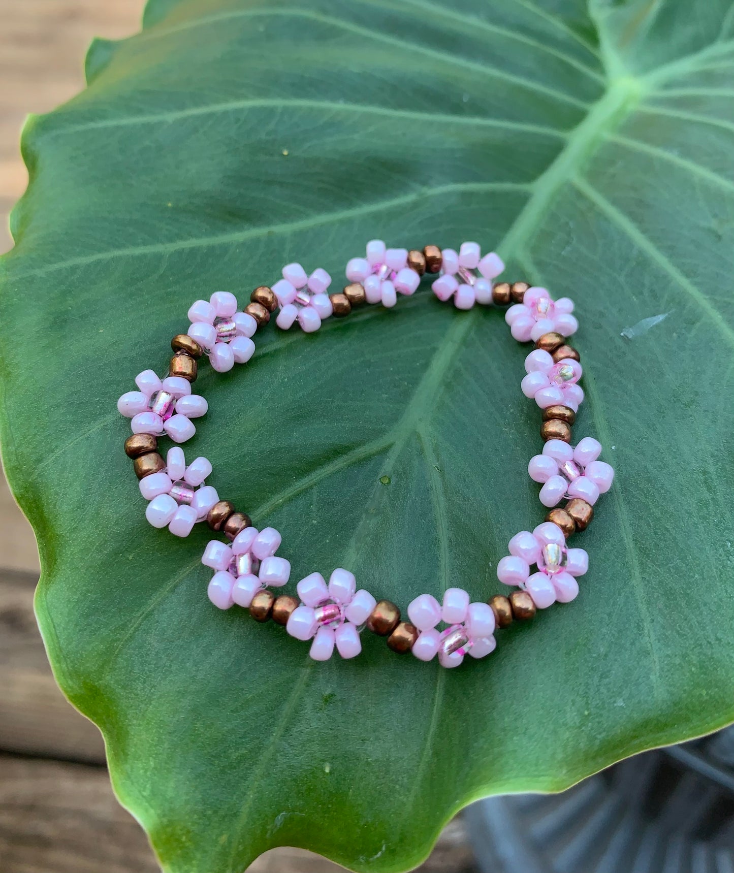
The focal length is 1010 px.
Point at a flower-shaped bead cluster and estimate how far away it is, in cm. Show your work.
Pixel: (331, 614)
Opposite edges: (321, 660), (340, 568)
Apparent size = sqrt((340 - 321)^2 + (660 - 568)^2) = 94 px
Physical size ≈ 1.1 cm
Depth = focal length * physical size / apparent size = 1010 * 1.1 / 94 = 11.8 cm
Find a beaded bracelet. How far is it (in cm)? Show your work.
Pixel: (341, 593)
Opposite edges: (132, 435), (610, 481)
Apparent size = sqrt((610 - 132)^2 + (481 - 435)^2) = 480 px
Physical size ≈ 6.1 cm
Depth = focal length * physical size / apparent size = 1010 * 6.1 / 480 = 12.8 cm
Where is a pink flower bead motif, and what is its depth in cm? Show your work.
Pixel: (162, 406)
Opposite edges: (120, 397), (204, 414)
Apparent size = sqrt((204 - 120)^2 + (414 - 397)^2) = 86 px
Physical size ≈ 1.1 cm
Depth = focal length * physical size / apparent size = 1010 * 1.1 / 86 = 12.9 cm
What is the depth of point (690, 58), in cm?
15.8
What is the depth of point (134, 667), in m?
0.118
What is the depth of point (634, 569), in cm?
12.4
